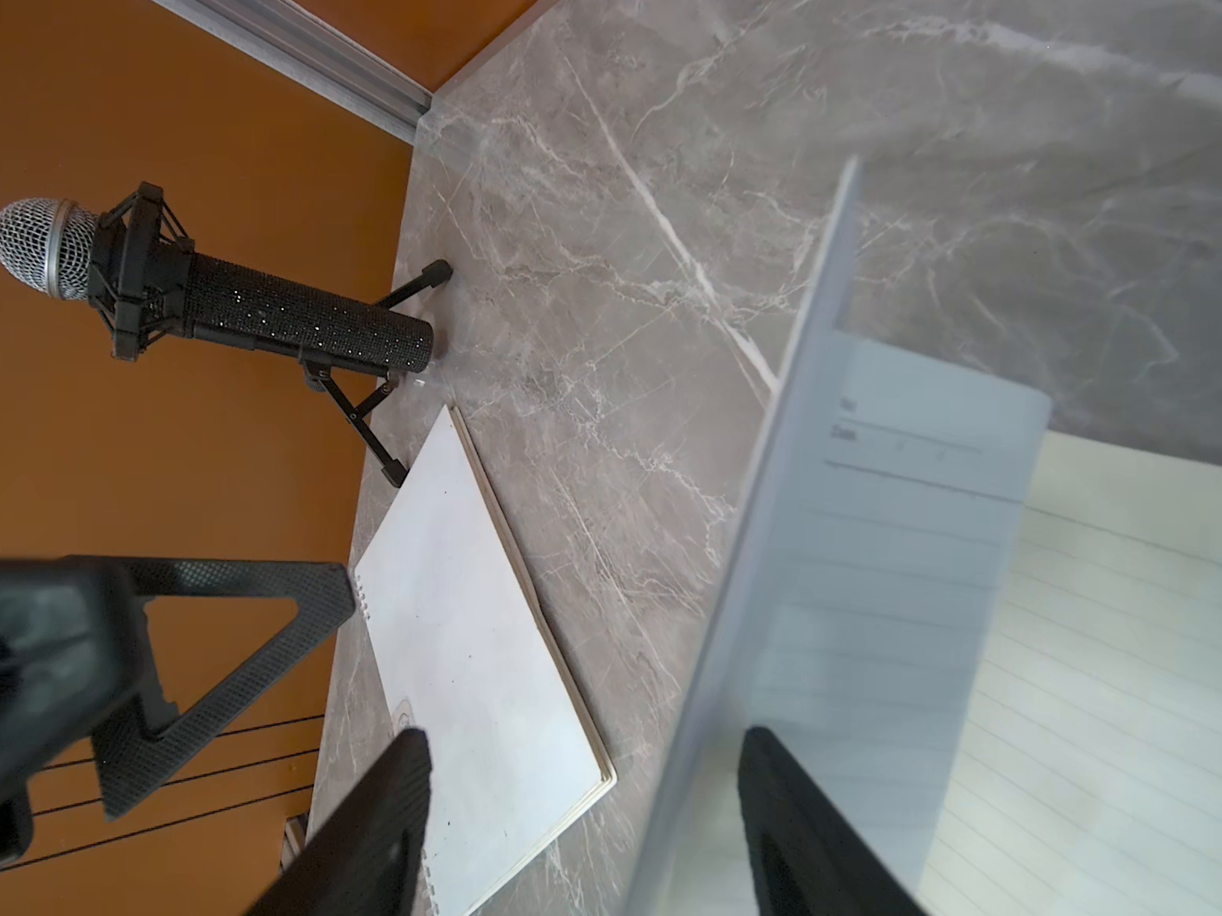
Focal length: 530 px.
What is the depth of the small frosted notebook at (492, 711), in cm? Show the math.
Real size ≈ 27.0 cm
Opposite edges: (427, 437), (528, 861)
Size in the image = √((528 - 427)² + (861 - 437)²) = 436 px
Distance = focal length × real size / size in the image = 530 × 27.0 / 436 = 32.8 cm
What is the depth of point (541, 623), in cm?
29.0
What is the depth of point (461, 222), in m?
0.436
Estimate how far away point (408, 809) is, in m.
0.084
